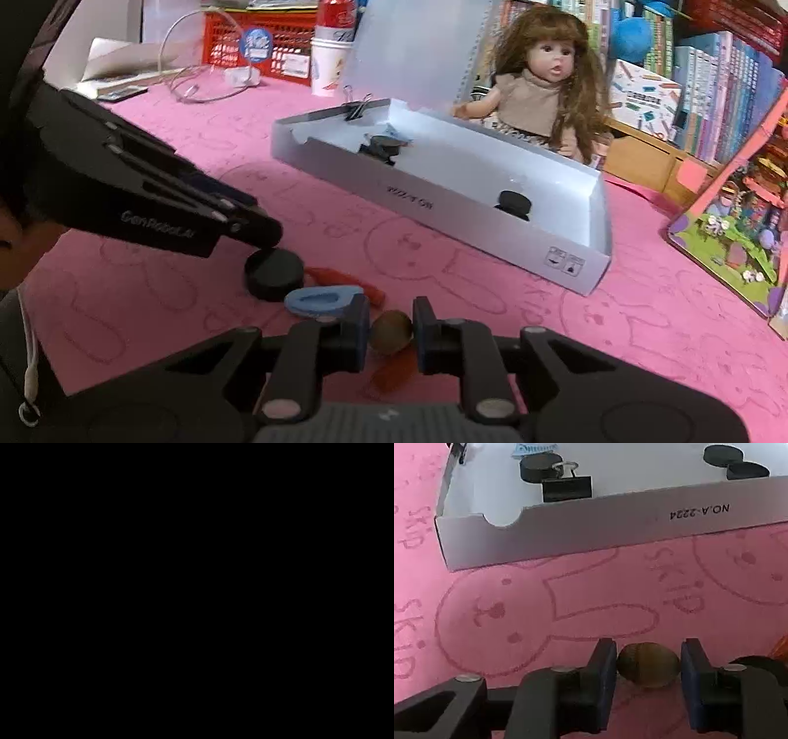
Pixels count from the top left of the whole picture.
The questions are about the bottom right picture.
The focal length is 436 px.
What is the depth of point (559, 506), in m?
0.226
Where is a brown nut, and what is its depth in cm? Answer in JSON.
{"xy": [648, 665], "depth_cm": 16.5}
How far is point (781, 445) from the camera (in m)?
0.399
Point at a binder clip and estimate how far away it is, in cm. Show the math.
Pixel: (566, 486)
Endpoints: (541, 483), (590, 477)
Size in the image = √((590 − 541)² + (483 − 477)²) = 49 px
Physical size ≈ 3.3 cm
Distance from the camera = focal length × physical size ÷ size in the image = 436 × 3.3 ÷ 49 = 29.4 cm
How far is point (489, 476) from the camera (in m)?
0.321
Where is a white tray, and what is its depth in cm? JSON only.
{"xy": [654, 521], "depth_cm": 24.9}
